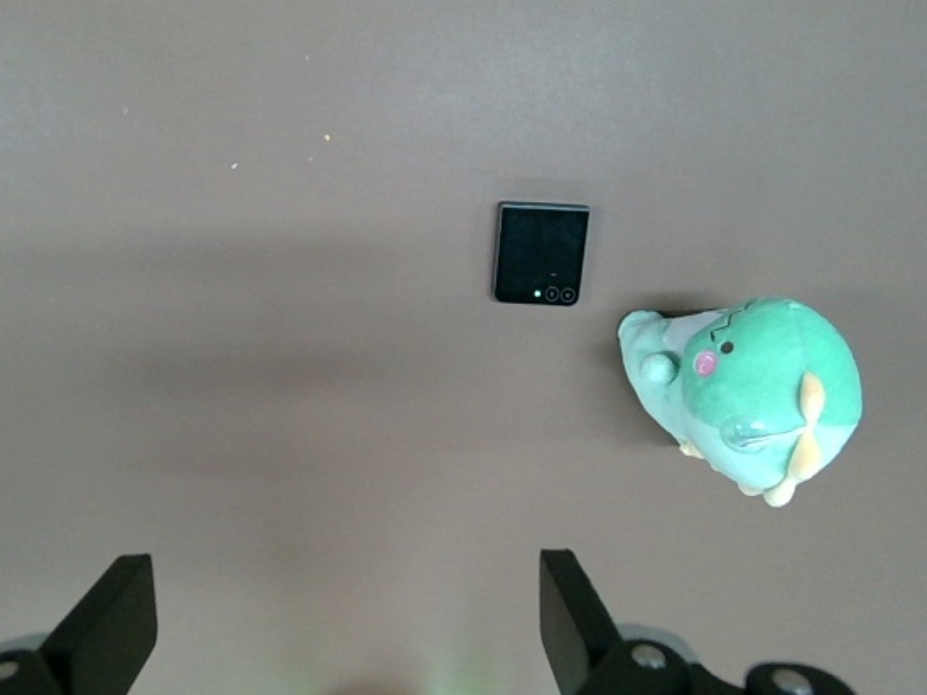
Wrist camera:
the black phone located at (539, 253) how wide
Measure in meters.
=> around 0.072 meters
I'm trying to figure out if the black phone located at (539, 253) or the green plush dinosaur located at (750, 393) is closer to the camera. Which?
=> the green plush dinosaur
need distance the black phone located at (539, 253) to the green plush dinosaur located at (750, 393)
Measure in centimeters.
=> around 19.9 centimeters
